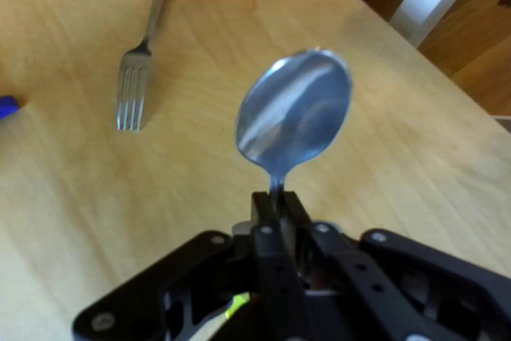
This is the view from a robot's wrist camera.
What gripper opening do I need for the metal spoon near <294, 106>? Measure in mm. 54 millimetres.
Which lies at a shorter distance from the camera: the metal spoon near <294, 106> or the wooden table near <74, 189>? The metal spoon.
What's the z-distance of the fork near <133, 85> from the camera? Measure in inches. 12.2 inches.
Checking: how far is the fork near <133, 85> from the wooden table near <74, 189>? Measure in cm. 10.5 centimetres.
